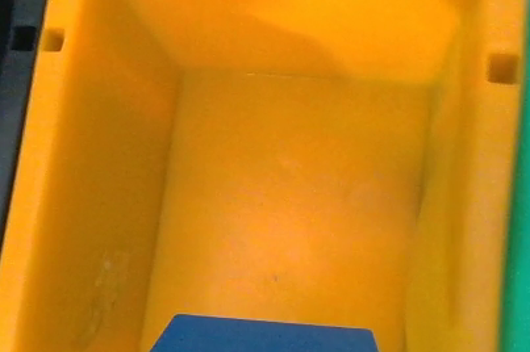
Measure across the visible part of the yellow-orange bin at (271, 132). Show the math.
Actual size ≈ 11.9 cm
Opposite edges: (14, 183), (507, 193)
Size in the image = sqrt((507 - 14)^2 + (193 - 183)^2) = 493 px
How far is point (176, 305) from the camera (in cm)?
19.9
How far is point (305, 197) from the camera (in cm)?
19.5
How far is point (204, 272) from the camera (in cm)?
19.8
